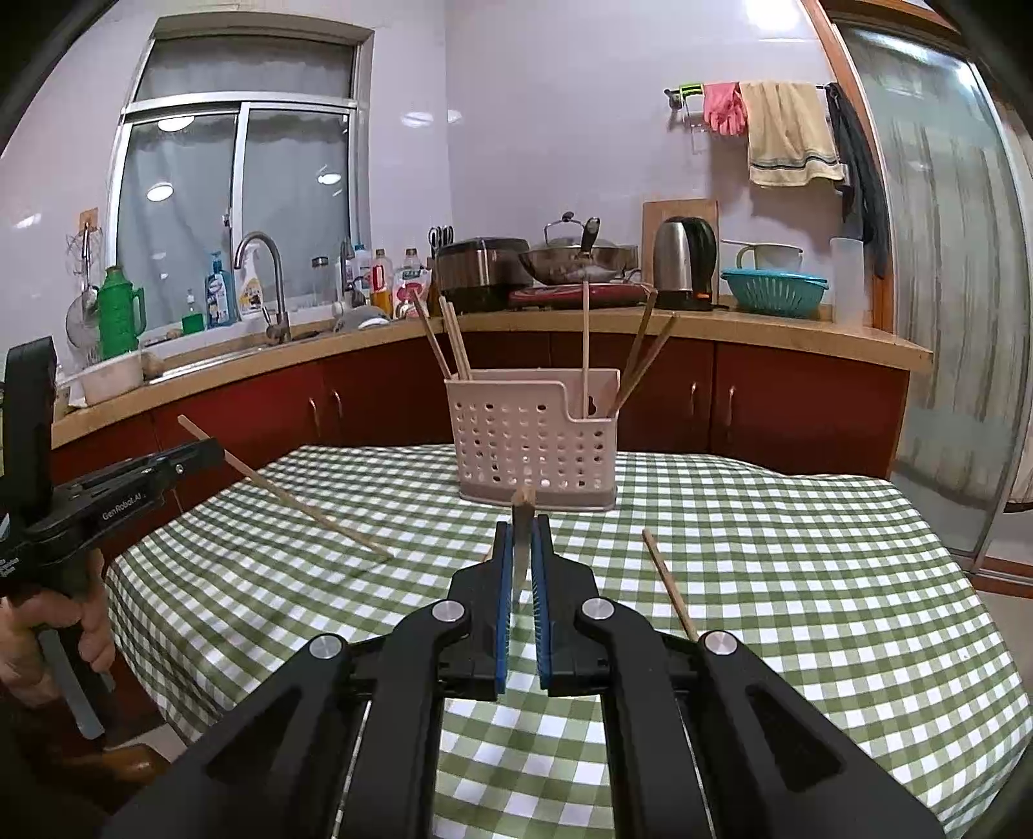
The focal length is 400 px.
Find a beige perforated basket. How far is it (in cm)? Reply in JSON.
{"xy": [518, 426], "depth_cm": 41.3}
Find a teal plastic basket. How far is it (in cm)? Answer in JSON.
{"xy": [766, 292], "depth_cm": 75.7}
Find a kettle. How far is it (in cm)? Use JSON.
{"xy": [686, 242], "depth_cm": 77.6}
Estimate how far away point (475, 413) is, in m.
0.426
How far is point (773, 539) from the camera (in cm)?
33.3
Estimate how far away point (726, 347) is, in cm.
61.5
